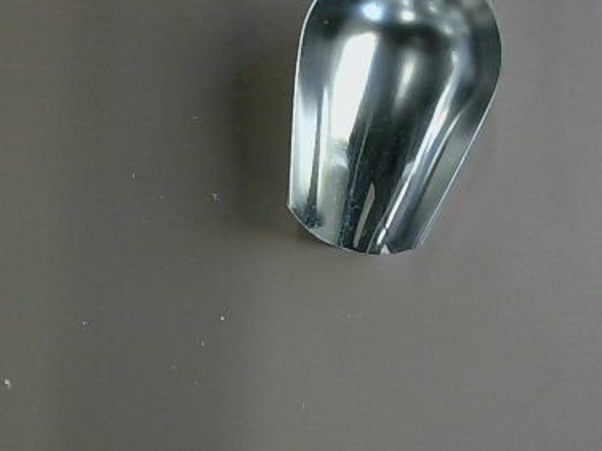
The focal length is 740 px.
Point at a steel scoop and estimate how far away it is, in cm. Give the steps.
Pixel: (399, 56)
Edge pixels: (303, 28), (500, 53)
Size in the image = sqrt((500 - 303)^2 + (53 - 28)^2) = 199 px
Actual size: about 9.4 cm
Distance = focal length * actual size / size in the image = 740 * 9.4 / 199 = 35.0 cm
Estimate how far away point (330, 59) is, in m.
0.359
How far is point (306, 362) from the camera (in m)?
0.381
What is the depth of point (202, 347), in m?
0.380
